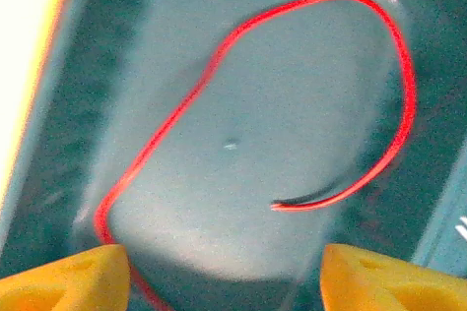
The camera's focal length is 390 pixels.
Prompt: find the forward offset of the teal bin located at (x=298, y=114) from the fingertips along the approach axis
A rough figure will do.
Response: 5 in

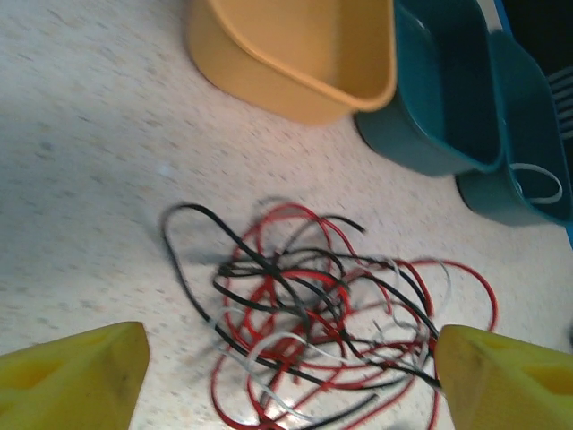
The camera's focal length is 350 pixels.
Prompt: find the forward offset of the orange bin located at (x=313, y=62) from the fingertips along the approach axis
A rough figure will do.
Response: 11 in

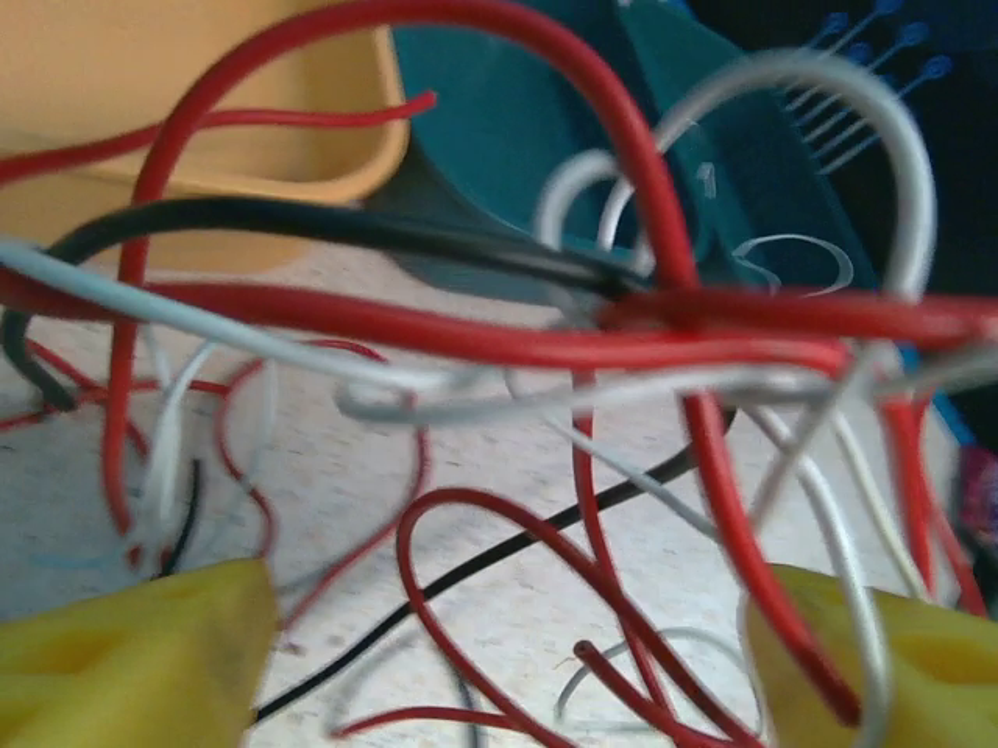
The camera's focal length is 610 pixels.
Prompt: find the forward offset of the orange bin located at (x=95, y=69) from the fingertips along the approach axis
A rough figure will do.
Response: 7 in

